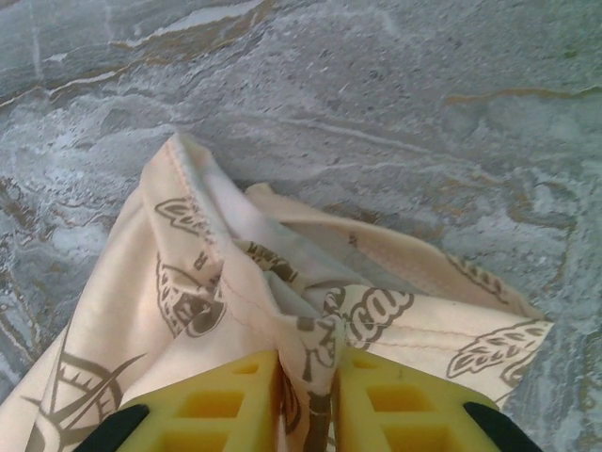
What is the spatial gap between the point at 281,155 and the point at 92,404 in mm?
124

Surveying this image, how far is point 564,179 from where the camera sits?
139 millimetres

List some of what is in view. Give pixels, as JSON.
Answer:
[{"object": "shirt", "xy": [217, 283]}]

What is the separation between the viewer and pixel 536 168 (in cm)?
14.1

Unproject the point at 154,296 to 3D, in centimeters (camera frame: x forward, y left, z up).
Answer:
(14.0, 5.7, -2.7)

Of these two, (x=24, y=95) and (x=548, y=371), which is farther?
(x=24, y=95)

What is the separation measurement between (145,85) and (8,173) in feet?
0.269

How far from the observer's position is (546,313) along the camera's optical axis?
0.141 m

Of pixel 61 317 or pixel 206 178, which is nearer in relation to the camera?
pixel 206 178

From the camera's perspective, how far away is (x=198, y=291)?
0.134 meters

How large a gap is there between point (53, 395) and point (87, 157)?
0.102 metres

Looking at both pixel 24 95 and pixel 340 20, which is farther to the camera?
pixel 24 95

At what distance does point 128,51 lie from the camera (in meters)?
0.167

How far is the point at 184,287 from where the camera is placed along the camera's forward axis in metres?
0.135

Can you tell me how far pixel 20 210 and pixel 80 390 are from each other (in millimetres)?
94

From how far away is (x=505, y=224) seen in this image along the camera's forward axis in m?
0.143

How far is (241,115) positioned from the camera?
0.159 meters

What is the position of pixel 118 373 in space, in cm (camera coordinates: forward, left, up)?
(14.4, 7.3, -5.8)
